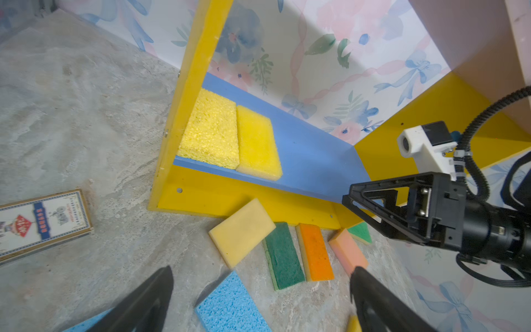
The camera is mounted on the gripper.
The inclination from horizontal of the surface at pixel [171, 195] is 4 deg.
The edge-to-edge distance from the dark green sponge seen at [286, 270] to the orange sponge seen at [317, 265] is 2.6 cm.
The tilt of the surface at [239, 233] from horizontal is 12 deg.
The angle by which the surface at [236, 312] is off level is 1 deg.
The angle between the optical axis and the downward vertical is 51 deg.
